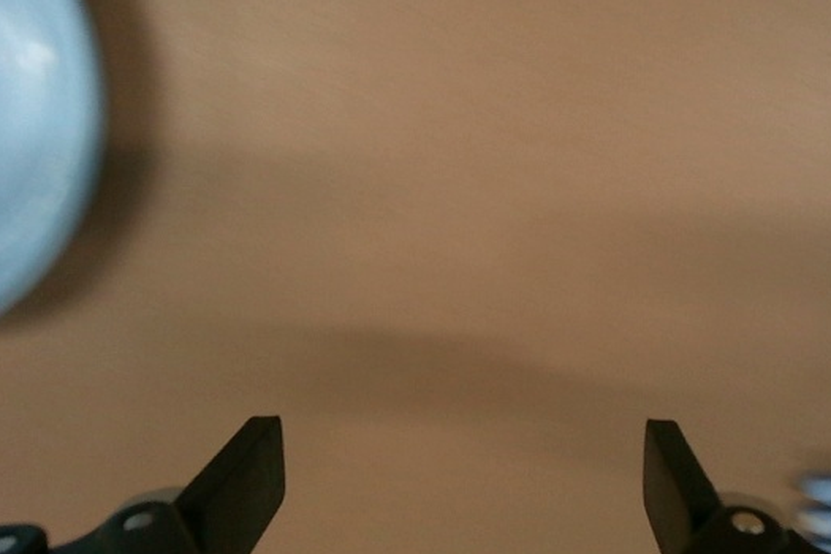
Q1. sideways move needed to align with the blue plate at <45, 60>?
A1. 16.6 cm left

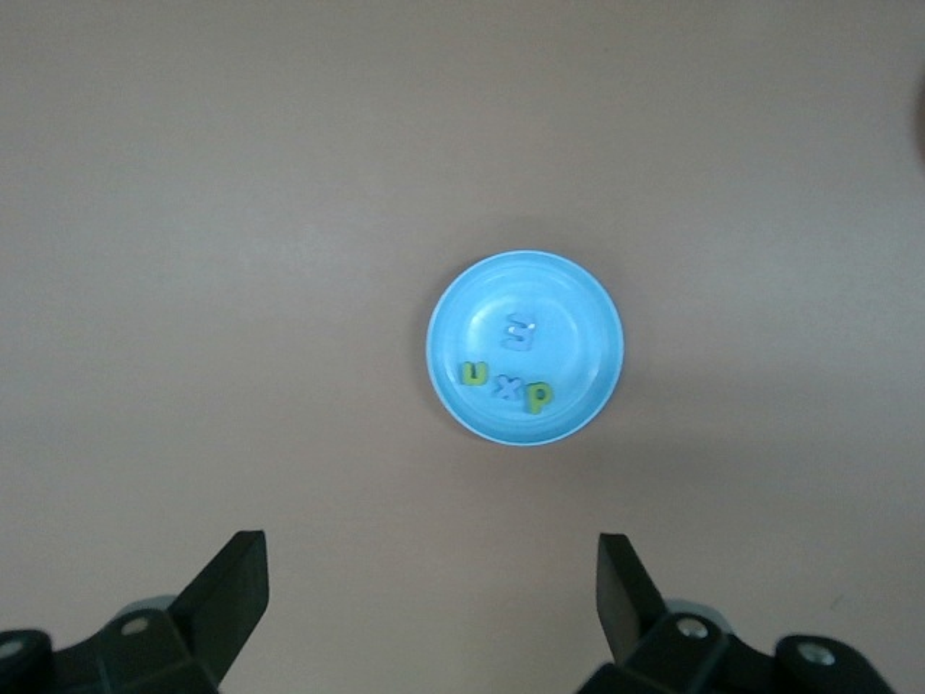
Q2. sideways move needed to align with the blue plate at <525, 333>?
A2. 7.1 cm right

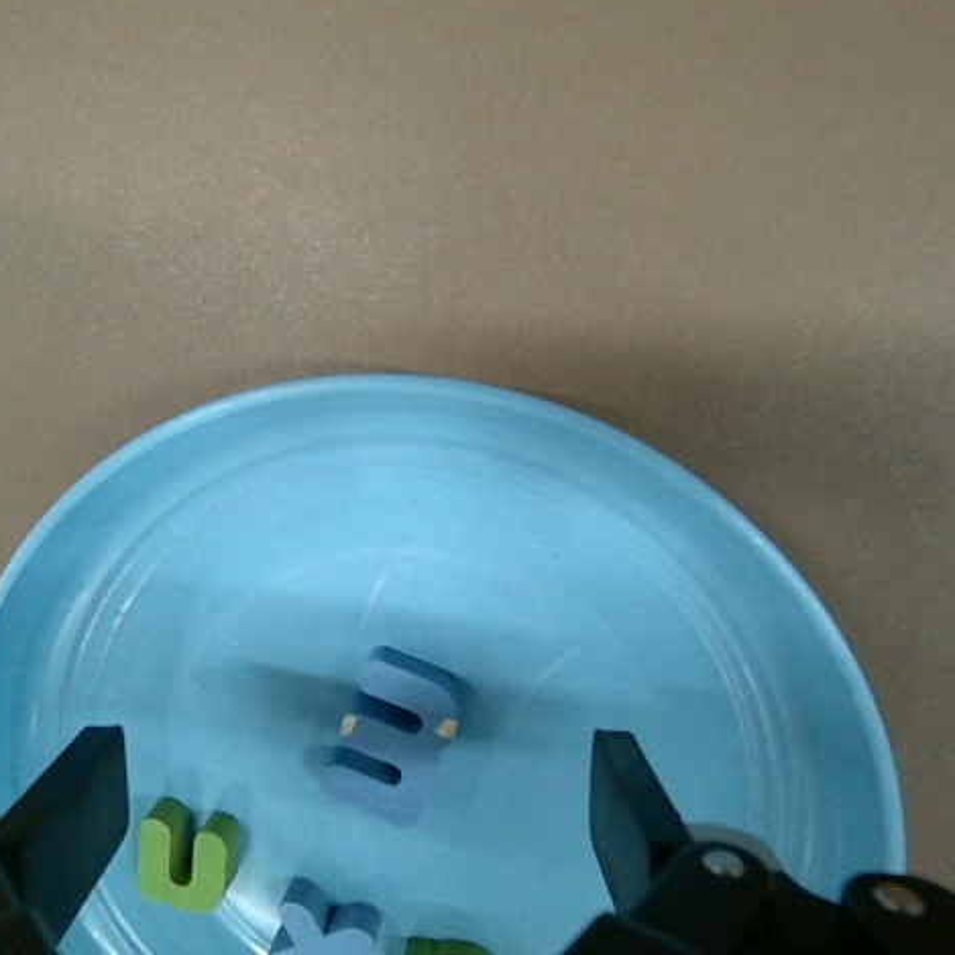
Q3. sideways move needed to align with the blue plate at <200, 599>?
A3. 3.8 cm left

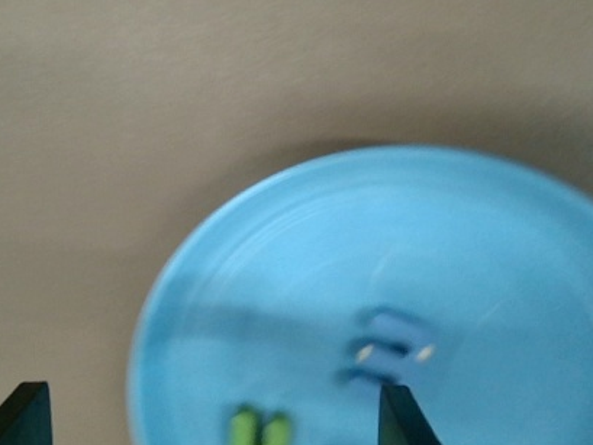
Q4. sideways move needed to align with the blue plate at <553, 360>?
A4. 12.2 cm right

